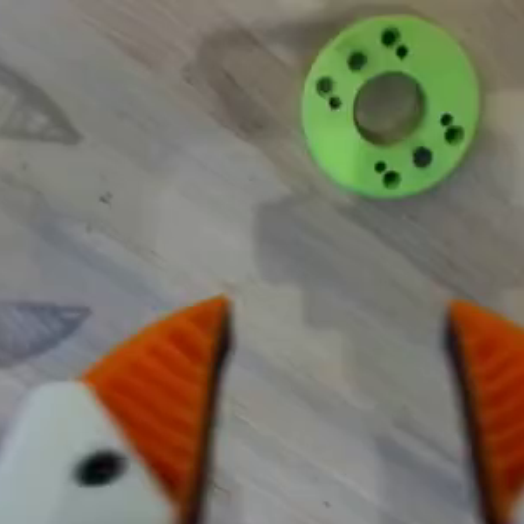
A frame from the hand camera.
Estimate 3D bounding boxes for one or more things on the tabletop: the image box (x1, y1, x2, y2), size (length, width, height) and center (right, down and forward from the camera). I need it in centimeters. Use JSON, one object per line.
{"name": "green plastic disc", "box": [301, 16, 480, 198], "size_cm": [8.6, 8.4, 2.1], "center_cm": [6.5, -7.8, 32.6]}

